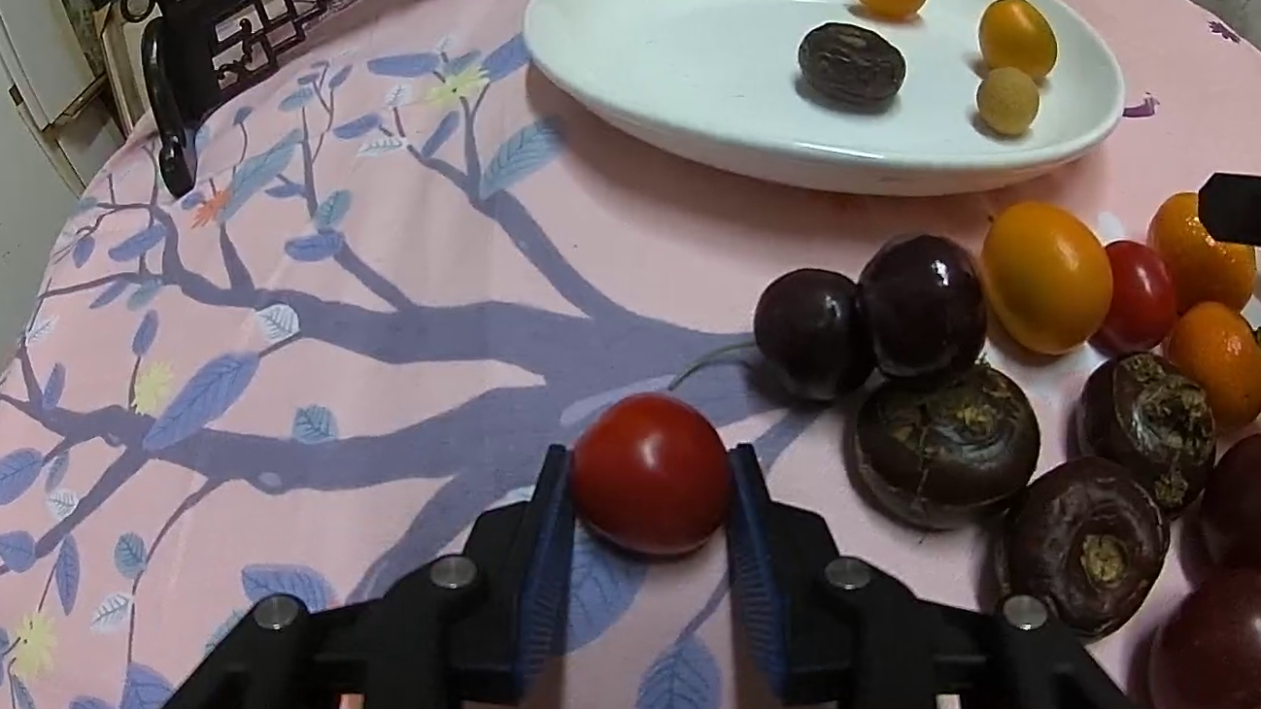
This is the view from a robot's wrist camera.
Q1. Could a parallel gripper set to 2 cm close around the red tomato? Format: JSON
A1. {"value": false}

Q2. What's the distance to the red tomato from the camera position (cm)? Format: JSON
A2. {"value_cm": 10.4}

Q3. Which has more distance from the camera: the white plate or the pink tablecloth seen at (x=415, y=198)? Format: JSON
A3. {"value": "white plate"}

